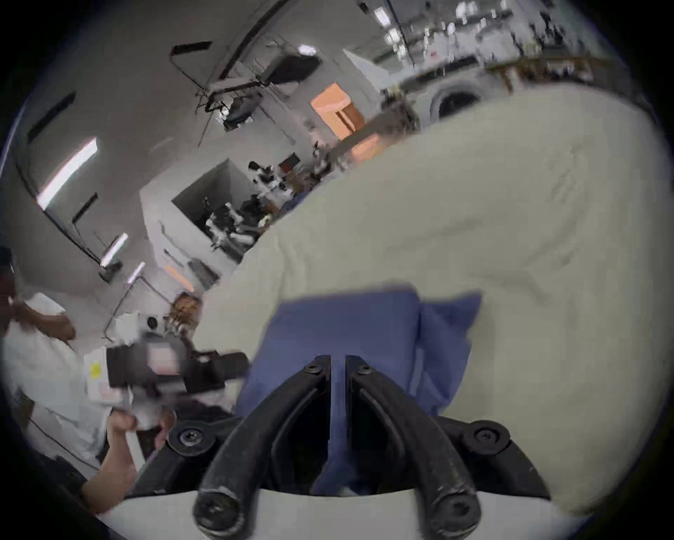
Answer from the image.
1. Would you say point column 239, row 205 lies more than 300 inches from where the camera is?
no
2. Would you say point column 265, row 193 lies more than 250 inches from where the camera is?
no
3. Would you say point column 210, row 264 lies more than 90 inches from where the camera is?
yes
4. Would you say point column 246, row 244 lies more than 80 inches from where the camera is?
yes
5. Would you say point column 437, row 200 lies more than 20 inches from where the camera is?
no
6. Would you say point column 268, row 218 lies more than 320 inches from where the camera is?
no
